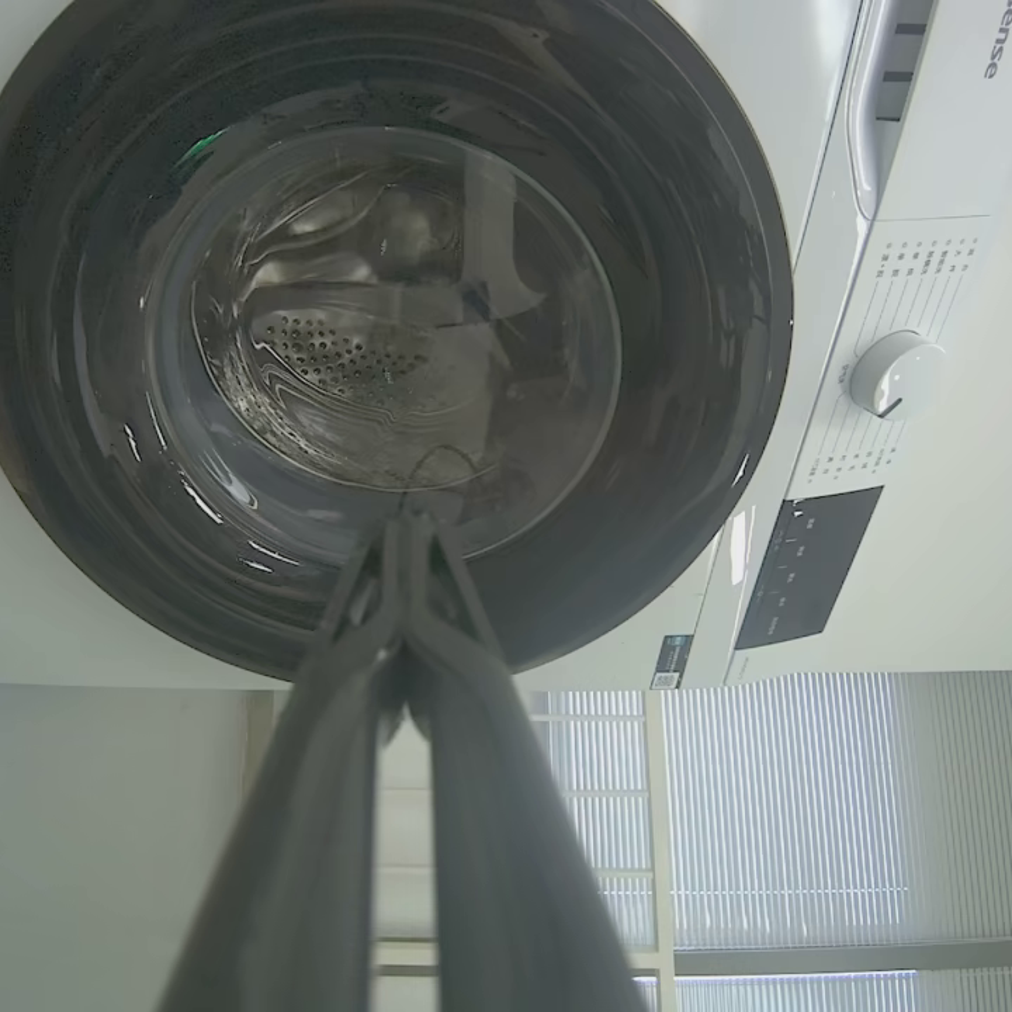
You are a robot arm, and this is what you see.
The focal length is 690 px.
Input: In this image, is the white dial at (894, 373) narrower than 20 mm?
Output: No
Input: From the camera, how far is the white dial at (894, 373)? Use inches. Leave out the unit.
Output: 17.2
